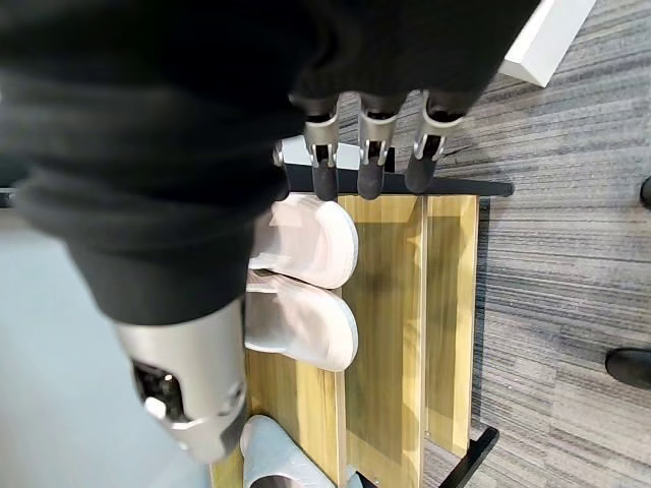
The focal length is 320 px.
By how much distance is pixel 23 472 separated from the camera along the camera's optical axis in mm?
380

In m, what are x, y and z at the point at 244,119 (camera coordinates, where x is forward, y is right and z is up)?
(0.050, -0.011, 0.022)

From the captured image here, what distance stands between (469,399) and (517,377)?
0.11m

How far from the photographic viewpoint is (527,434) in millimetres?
642

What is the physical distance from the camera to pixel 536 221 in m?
0.59

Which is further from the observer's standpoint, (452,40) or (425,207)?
(425,207)

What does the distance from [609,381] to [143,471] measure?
0.77 m

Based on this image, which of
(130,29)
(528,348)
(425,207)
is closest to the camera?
(130,29)

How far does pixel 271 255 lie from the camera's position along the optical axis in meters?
0.40

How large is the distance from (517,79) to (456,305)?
0.43 metres

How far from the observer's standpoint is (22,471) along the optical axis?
379 mm

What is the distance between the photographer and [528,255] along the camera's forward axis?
0.61 meters

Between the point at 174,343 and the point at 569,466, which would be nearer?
the point at 174,343

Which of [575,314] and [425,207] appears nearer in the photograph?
[425,207]

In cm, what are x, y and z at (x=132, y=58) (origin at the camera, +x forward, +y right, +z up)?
(3.9, -2.2, 2.4)

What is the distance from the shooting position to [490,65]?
0.07 m

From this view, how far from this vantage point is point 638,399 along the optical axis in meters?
0.51

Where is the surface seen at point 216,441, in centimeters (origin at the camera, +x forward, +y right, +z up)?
(8.4, -2.5, -4.8)

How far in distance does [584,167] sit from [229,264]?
677mm

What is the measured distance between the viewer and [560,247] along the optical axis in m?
0.57

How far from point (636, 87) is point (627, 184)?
0.14 meters

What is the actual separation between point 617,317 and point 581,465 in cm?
28.9

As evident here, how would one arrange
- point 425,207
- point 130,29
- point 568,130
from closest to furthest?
point 130,29, point 425,207, point 568,130
